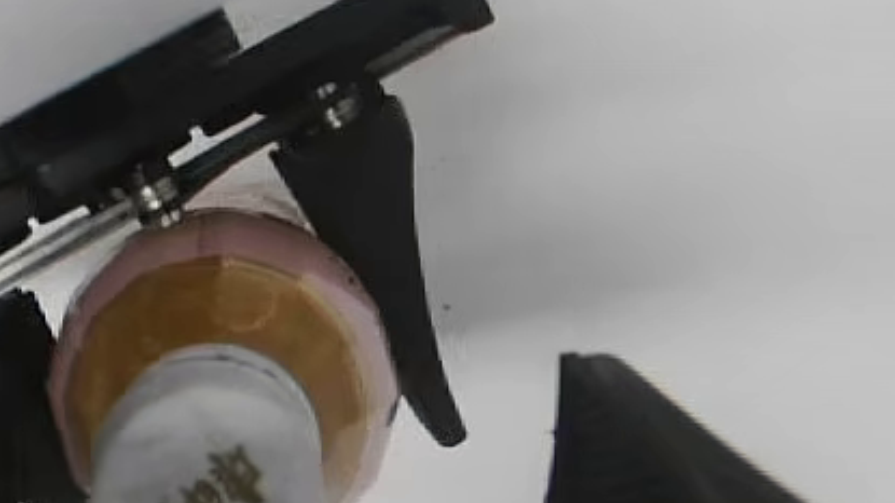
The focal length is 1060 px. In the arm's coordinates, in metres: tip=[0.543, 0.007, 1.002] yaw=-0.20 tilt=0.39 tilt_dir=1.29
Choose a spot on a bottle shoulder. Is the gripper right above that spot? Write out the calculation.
Bottle shoulder: pixel (231, 311)
Going straight down, the gripper lands at: (286, 409)
Gap right in the picture ≈ -0.007 m
Gap up in the picture ≈ 0.008 m
Picture right, in the arm's axes = (cos(yaw), sin(yaw)) = (cos(-0.20), sin(-0.20)) = (0.980, -0.199)
Picture up, in the arm's axes = (-sin(yaw), cos(yaw)) = (0.199, 0.980)
Move = gap right × picture right + gap up × picture up = -0.007 × (0.980, -0.199) + 0.008 × (0.199, 0.980) = (-0.005, 0.009) m
New position = tip + move = (0.543, 0.007) + (-0.005, 0.009) = (0.538, 0.016) m
Length of the move = √((-0.005)² + 0.009²) = 0.010 m
Lined up (within 0.02 m)? 0.010 < 0.02, so yes
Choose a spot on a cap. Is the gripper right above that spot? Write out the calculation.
Cap: pixel (205, 497)
Going straight down, the gripper lands at: (286, 409)
Gap right in the picture ≈ -0.010 m
Gap up in the picture ≈ -0.011 m
Picture right, in the arm's axes = (cos(yaw), sin(yaw)) = (cos(-0.20), sin(-0.20)) = (0.980, -0.199)
Picture up, in the arm's axes = (-sin(yaw), cos(yaw)) = (0.199, 0.980)
Move = gap right × picture right + gap up × picture up = -0.010 × (0.980, -0.199) + (-0.011) × (0.199, 0.980) = (-0.012, -0.009) m
New position = tip + move = (0.543, 0.007) + (-0.012, -0.009) = (0.531, -0.002) m
Length of the move = √((-0.012)² + (-0.009)²) = 0.015 m
Lined up (within 0.02 m)? 0.015 < 0.02, so yes
